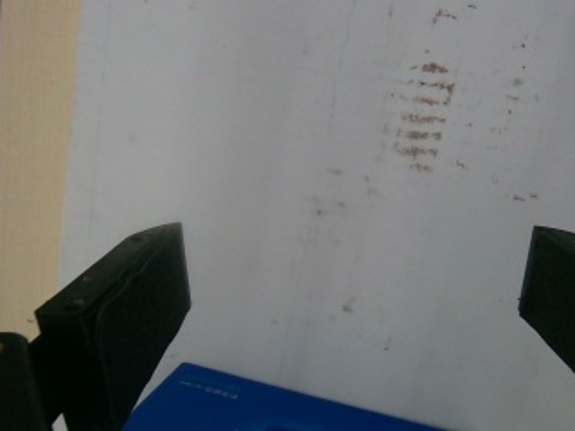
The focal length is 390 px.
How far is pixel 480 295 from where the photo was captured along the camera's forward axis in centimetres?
26.8

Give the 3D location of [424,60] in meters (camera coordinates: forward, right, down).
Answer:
(0.254, 0.092, -0.104)

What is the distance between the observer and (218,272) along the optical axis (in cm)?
31.1

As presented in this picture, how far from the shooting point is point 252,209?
29.7 centimetres

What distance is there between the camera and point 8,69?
34.8 centimetres

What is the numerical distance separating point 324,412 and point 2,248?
32.6cm

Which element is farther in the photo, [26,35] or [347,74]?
[26,35]

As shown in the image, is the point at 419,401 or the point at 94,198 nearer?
the point at 419,401

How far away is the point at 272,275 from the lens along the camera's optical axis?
30.1cm

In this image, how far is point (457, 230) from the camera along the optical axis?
0.869ft

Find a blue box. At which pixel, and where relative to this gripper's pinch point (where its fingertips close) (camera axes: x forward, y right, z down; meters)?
(248, 404), offset (0.181, -0.046, 0.134)

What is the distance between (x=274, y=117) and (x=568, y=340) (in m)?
0.241

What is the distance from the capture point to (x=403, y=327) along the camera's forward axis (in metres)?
0.284

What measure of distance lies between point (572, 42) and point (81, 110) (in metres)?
0.353

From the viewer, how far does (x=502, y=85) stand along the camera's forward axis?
24.5 centimetres

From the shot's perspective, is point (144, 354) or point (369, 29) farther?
point (369, 29)

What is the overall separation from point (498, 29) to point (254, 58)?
0.539 feet

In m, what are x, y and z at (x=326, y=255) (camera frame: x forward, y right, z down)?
(0.289, 0.029, 0.030)
